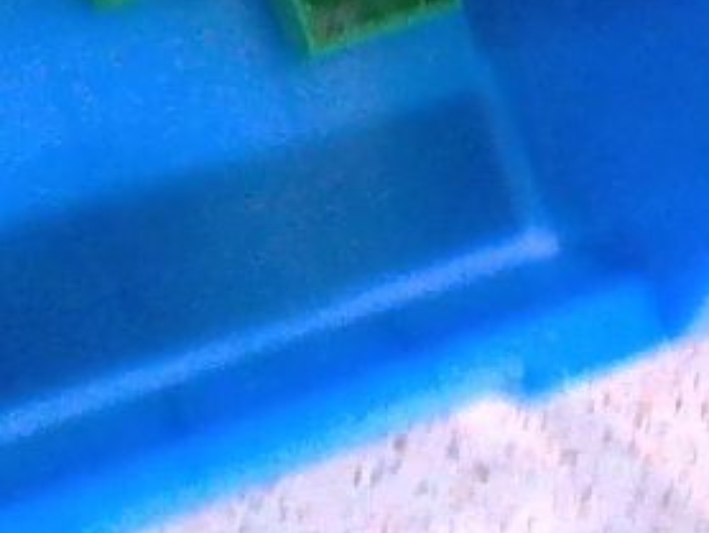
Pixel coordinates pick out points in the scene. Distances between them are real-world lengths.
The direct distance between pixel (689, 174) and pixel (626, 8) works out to 3 cm.
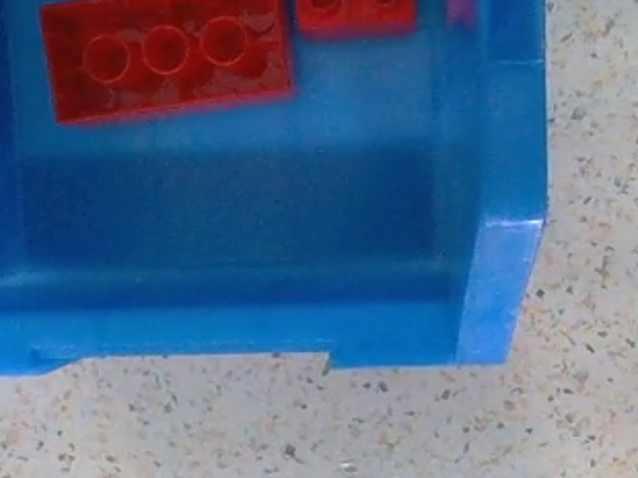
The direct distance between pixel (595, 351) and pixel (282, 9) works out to 13 cm.
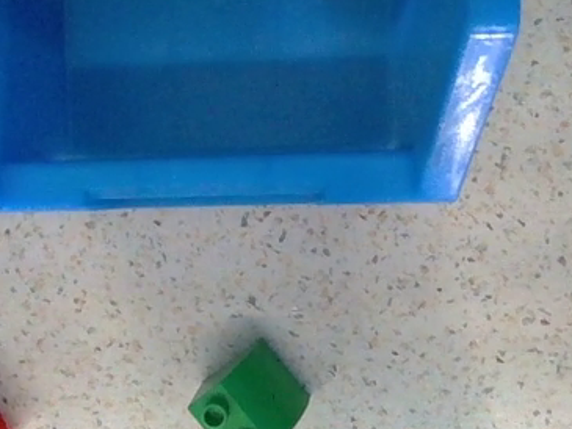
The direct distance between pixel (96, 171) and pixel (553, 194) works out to 17 cm.
